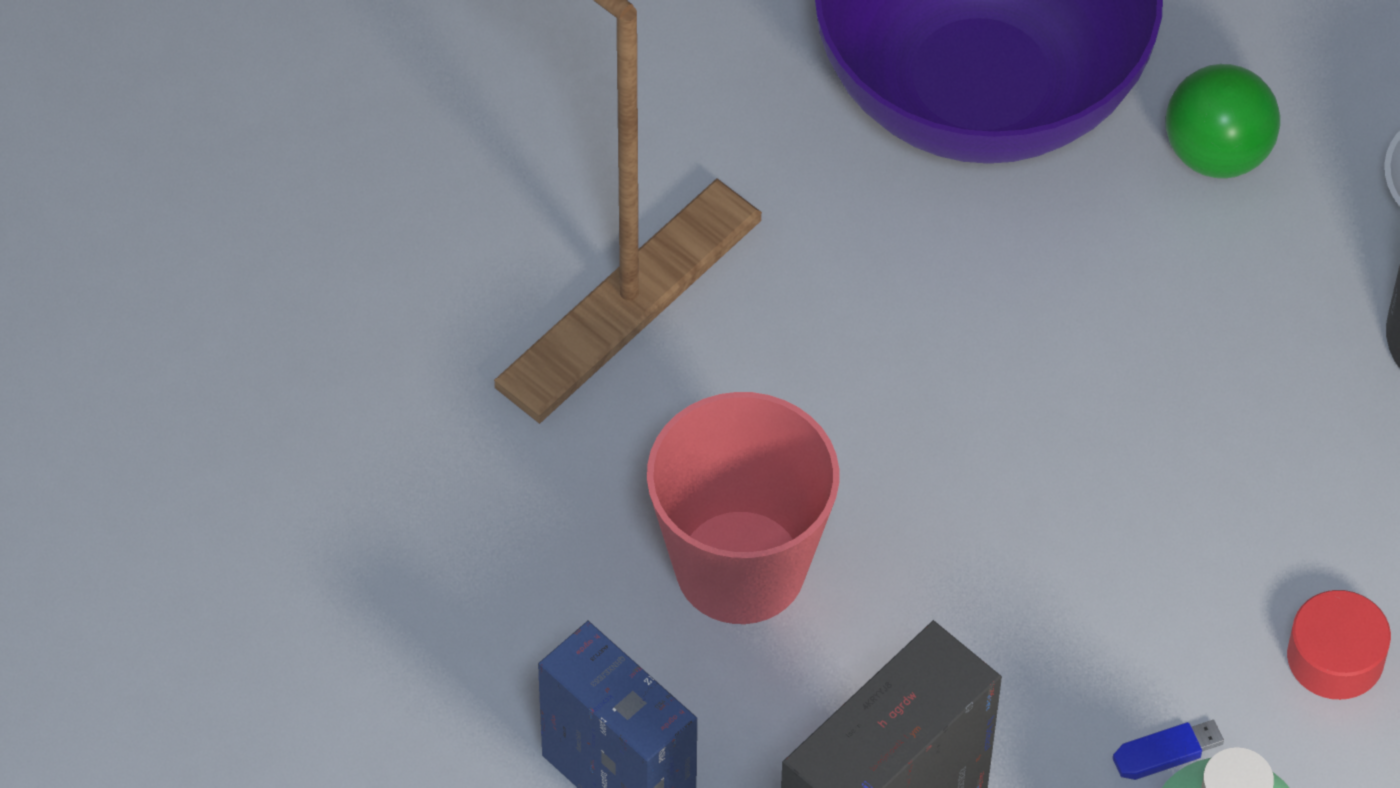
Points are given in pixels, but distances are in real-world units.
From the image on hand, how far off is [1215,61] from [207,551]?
22.55 inches

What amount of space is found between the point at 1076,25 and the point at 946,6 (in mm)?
67

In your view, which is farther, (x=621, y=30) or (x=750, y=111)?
(x=750, y=111)

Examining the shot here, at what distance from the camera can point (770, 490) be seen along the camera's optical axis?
7.603ft

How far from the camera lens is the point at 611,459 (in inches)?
92.68

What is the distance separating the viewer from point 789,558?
2243 millimetres

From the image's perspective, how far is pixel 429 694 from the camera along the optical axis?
90.04 inches

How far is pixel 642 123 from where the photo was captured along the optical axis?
2456 millimetres

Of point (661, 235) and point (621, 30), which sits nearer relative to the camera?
point (621, 30)

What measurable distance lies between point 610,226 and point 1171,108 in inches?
11.16

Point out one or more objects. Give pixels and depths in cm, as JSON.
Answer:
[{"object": "cylinder", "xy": [1338, 644], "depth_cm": 227.5}, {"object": "ball", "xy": [1222, 121], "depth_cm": 239.7}]

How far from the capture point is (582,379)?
7.773ft

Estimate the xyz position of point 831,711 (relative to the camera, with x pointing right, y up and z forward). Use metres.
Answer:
(0.061, -0.148, 2.284)

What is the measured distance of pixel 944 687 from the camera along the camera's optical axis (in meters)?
2.097

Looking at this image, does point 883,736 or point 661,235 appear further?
point 661,235

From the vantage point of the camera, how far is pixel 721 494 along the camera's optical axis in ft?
7.620

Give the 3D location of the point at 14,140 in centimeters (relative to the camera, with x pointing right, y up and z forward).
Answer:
(-34.3, 12.7, 244.8)

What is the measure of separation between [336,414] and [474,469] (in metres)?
0.074
